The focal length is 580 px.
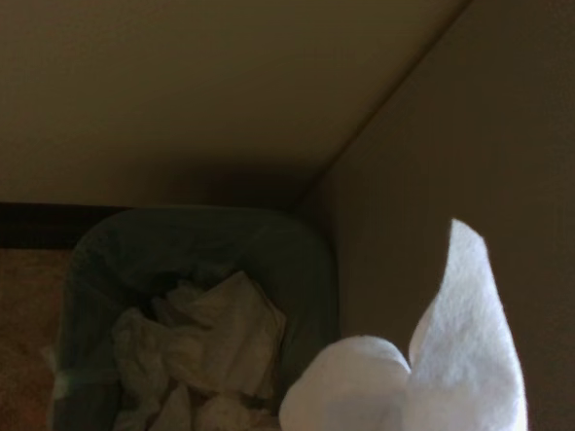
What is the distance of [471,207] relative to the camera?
14.53 inches

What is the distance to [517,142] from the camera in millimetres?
326

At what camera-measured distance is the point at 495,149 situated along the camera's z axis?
0.345 m

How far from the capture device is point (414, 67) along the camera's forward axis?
438mm

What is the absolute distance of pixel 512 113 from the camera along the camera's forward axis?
12.99 inches

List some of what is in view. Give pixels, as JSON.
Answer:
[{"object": "tissue", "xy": [416, 395]}]

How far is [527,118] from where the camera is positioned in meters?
0.318
